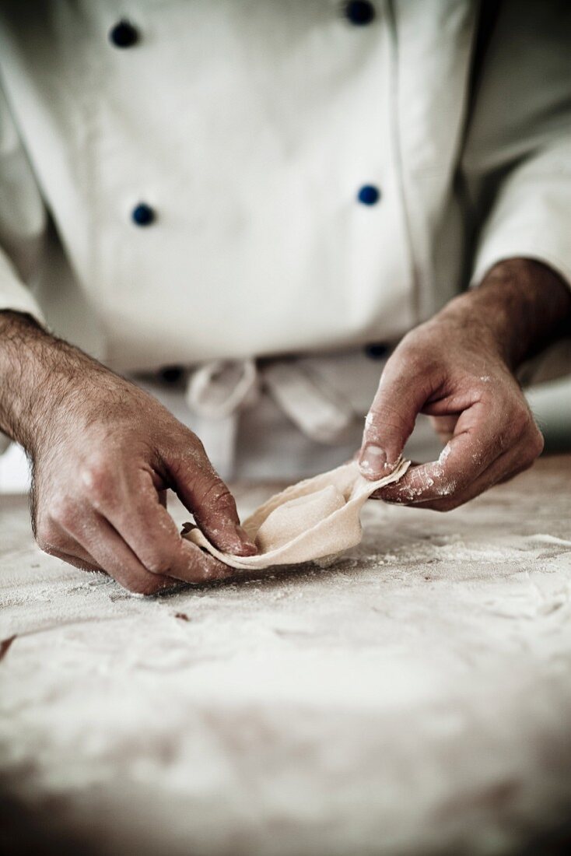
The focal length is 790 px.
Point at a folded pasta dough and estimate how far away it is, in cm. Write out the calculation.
Location: (306, 520)
Opposite edges: (218, 557), (409, 464)
Span in pixels = √((409 − 218)² + (557 − 464)²) = 212 px
True span ≈ 10.2 cm
Depth = focal length × true span / span in pixels = 790 × 10.2 / 212 = 38.0 cm
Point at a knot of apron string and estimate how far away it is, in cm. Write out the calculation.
Location: (281, 385)
Opposite edges: (189, 378), (357, 414)
Span in pixels = √((357 − 189)² + (414 − 378)²) = 172 px
True span ≈ 13.5 cm
Depth = focal length × true span / span in pixels = 790 × 13.5 / 172 = 62.0 cm
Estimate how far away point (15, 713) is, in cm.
26.2
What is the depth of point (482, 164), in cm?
59.8
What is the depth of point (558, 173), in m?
0.567
